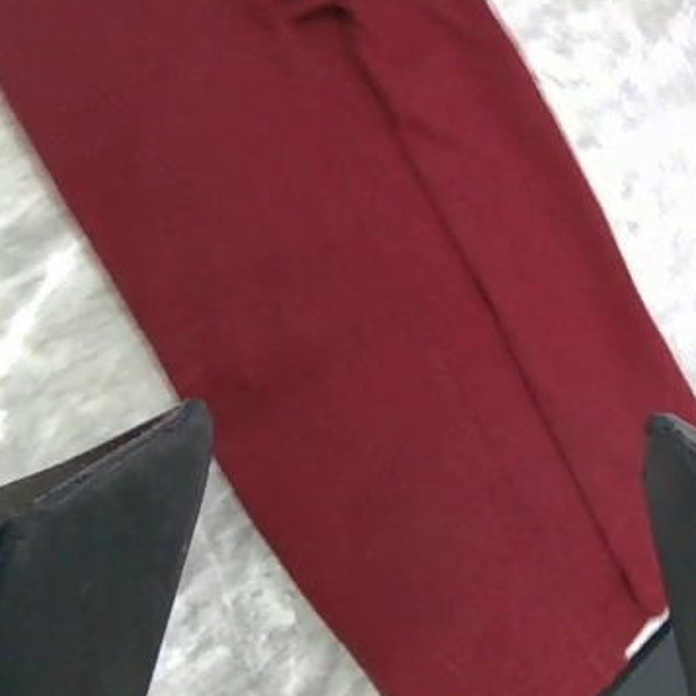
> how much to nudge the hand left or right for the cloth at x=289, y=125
Approximately 69mm left.
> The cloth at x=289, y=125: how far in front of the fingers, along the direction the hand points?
202mm or so.
